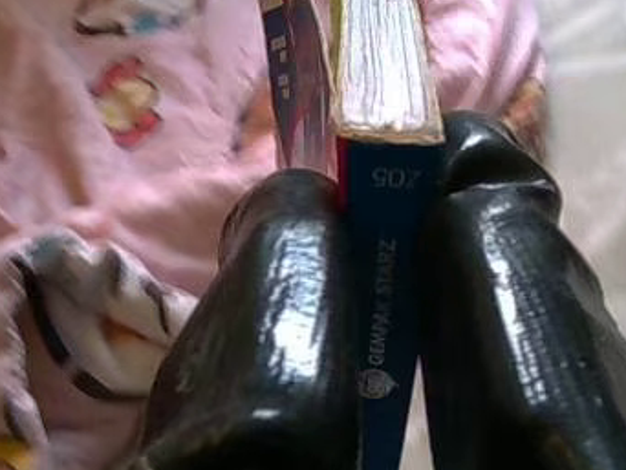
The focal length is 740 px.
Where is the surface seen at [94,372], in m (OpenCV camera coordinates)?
(-0.123, 0.077, 0.416)

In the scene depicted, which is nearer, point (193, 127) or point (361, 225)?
point (361, 225)

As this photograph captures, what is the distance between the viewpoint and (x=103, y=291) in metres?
0.411

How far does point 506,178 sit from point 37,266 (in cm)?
36.3

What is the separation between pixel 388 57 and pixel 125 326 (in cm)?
35.0

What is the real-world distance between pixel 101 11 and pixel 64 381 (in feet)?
1.570

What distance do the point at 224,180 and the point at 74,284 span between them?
4.14 inches

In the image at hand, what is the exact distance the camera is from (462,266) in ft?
0.229

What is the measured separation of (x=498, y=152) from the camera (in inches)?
3.31

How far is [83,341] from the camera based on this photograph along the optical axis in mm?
416

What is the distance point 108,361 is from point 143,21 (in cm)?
42.9

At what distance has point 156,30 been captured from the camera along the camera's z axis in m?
0.719

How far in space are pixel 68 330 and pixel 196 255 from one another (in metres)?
0.082

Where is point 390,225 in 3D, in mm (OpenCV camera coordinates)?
(9, -1, 84)

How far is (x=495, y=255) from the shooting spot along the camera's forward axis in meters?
0.068

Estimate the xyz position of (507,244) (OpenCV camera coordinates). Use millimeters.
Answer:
(19, 1, 69)

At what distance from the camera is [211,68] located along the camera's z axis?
25.68 inches

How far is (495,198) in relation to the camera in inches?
3.07

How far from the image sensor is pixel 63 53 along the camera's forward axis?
0.704 metres
